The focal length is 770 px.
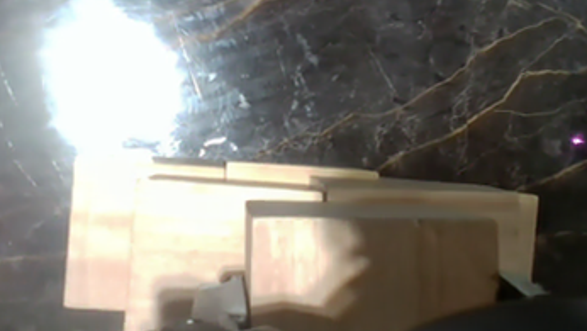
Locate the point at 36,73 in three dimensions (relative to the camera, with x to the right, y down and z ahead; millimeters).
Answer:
(-120, -43, 348)

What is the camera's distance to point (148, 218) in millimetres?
242

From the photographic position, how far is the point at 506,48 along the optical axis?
36.5 cm

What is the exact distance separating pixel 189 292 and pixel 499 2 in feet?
0.691

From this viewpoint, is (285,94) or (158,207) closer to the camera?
(158,207)

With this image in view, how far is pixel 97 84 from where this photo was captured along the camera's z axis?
35.1cm

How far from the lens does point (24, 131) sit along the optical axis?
1.144 ft

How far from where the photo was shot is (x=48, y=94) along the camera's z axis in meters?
0.349

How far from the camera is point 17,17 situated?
1.136ft

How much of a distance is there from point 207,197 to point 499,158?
0.174 m

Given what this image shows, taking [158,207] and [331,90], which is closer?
[158,207]

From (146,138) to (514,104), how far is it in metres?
0.172

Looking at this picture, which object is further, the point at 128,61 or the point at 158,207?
the point at 128,61

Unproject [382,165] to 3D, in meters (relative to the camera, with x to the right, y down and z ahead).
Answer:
(0.041, 0.000, 0.363)

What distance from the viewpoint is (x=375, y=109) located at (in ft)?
1.187

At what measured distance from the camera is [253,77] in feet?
1.170

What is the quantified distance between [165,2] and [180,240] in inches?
5.87

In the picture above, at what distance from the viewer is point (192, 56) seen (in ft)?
1.160

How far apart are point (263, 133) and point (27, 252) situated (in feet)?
0.404

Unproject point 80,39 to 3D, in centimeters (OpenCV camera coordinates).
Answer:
(-9.9, -5.8, 34.9)

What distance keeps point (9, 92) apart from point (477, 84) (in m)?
0.218
